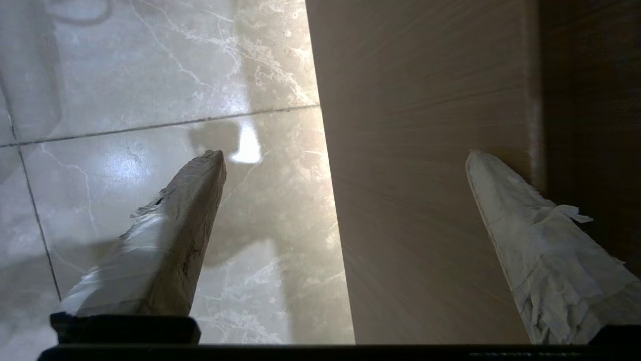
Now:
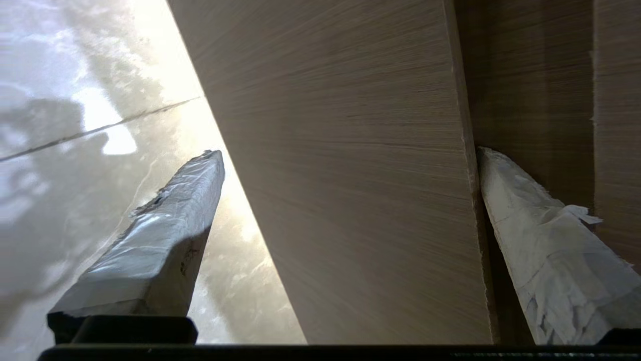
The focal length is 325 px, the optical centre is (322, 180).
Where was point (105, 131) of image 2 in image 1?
[238, 119]
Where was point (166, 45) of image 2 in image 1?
[302, 57]
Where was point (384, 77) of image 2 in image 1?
[463, 27]
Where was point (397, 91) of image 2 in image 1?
[473, 39]
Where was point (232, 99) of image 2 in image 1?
[336, 83]
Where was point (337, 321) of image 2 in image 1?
[386, 325]
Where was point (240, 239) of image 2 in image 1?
[323, 245]
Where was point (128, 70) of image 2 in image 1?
[268, 73]
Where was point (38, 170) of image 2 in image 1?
[185, 138]
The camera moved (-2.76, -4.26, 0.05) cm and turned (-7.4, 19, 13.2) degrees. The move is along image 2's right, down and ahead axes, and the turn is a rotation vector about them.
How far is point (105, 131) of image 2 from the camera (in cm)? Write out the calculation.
Match in image 1: (238, 119)
Lens distortion: small
Without the rotation = (238, 119) rotated by (7.4, -19, -13.2) degrees = (82, 99)
Disparity in y = 99 - 131 = -32 px
Pixels from centre = 99 - 180 = -81 px
Depth = (focal length × move down - pixels from centre × move ahead) / disparity = (325 × (-4.26) - (-81) × 0.05) / (-32) = (-1384.5 - (-4.05)) / (-32) = -1380.45 / (-32) = 43.1 cm
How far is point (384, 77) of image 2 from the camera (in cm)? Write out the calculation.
Match in image 1: (463, 27)
Lens distortion: small
Without the rotation = (463, 27) rotated by (7.4, -19, -13.2) degrees = (311, -32)
Disparity in y = -32 - 77 = -109 px
Pixels from centre = -32 - 180 = -212 px
Depth = (focal length × move down - pixels from centre × move ahead) / disparity = (325 × (-4.26) - (-212) × 0.05) / (-109) = (-1384.5 - (-10.6)) / (-109) = -1373.9 / (-109) = 12.6 cm
